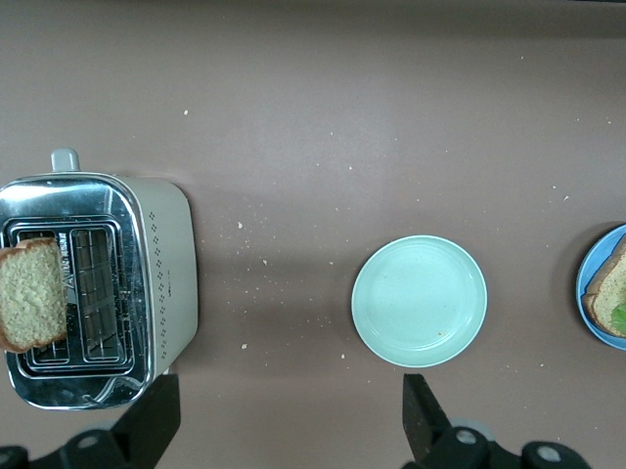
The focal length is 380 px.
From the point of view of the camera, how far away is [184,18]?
0.52 m

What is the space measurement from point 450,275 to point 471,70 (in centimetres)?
29.6

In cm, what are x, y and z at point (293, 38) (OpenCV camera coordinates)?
(-3.1, -28.0, 52.8)

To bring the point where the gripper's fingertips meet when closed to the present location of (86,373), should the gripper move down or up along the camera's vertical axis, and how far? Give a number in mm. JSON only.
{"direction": "down", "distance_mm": 78}

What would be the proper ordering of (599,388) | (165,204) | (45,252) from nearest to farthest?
(45,252) < (165,204) < (599,388)

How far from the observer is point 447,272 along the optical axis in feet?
1.84

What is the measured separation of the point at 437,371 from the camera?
0.59 metres

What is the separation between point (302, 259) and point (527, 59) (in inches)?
17.00

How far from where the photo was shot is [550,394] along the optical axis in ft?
1.95

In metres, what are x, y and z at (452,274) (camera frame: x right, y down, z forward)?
(0.202, 0.053, 0.562)

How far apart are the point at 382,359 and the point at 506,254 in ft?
0.80

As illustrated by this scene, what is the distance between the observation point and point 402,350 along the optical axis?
573 mm

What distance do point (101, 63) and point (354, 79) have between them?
357mm

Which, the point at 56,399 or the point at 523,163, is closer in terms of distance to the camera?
the point at 56,399

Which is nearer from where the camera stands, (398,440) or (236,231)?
(236,231)

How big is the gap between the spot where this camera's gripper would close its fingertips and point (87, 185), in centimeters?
31.5

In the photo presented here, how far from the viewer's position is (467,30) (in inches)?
20.87

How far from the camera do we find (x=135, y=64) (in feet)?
1.73

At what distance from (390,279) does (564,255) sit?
268 mm

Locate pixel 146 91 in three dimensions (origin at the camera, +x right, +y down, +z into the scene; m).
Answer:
(-0.241, -0.209, 0.533)

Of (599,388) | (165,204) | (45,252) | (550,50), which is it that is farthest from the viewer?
(599,388)

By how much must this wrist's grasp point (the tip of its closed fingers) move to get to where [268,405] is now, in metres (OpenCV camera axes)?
(-0.064, 0.199, 0.425)

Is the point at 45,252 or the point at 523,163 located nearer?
the point at 45,252

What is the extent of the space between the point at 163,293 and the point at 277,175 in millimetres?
229

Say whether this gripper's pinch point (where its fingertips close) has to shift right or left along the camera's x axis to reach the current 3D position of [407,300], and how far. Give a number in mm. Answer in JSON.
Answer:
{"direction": "right", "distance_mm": 147}

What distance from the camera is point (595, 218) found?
0.56m

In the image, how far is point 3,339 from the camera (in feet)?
1.12
